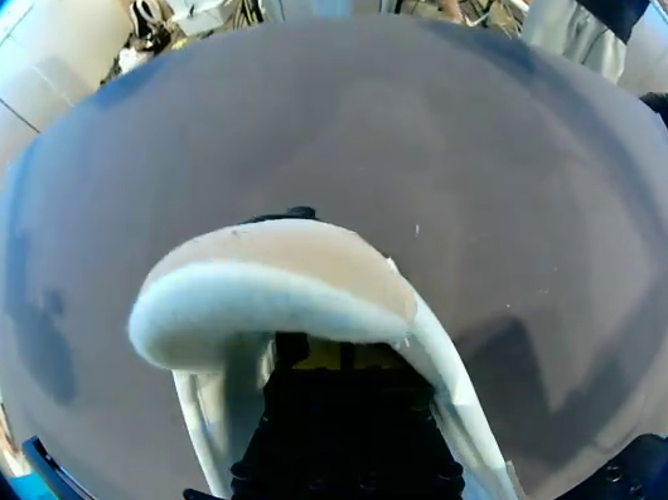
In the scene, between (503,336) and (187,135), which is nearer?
(503,336)

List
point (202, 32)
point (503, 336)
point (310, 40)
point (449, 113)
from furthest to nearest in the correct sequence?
1. point (202, 32)
2. point (310, 40)
3. point (449, 113)
4. point (503, 336)

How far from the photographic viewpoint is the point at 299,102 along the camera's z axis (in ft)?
0.573

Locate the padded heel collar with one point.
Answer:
[276, 296]

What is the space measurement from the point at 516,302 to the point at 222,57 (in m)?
0.324

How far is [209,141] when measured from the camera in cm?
17.2

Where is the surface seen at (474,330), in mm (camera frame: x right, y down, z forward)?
(82, 48, 136)

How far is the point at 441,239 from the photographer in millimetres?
148

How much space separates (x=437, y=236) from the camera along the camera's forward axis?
0.488 ft

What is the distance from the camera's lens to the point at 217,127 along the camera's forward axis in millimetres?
175

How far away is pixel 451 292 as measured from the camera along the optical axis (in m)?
0.142

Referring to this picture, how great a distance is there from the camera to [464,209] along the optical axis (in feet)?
0.496

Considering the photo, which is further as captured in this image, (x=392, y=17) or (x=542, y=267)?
(x=392, y=17)

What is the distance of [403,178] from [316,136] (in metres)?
0.064

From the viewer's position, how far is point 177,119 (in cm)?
18.1

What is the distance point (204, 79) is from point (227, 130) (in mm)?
82

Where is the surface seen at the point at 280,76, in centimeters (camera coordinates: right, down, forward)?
(-4.6, -14.2, 18.3)

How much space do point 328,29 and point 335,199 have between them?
0.190 metres
